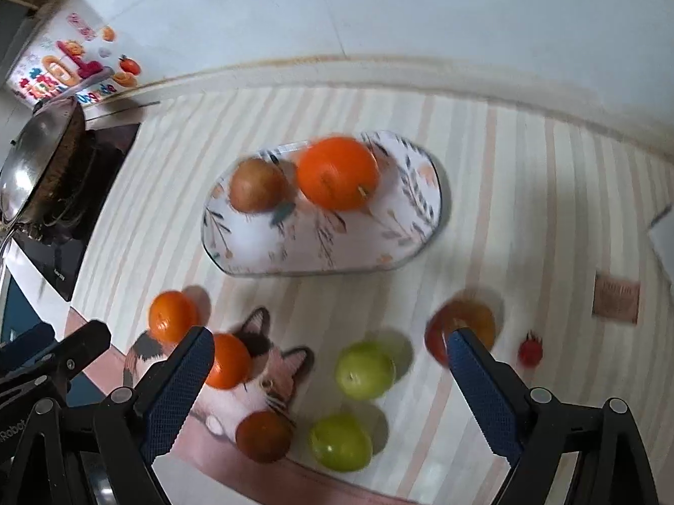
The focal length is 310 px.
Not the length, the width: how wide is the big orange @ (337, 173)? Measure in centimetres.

8.0 cm.

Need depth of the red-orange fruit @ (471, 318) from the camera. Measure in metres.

0.226 m.

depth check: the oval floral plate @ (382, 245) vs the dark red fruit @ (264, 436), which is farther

The oval floral plate.

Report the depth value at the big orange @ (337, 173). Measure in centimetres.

27.7 cm.

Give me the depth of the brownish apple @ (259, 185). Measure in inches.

12.4 in.

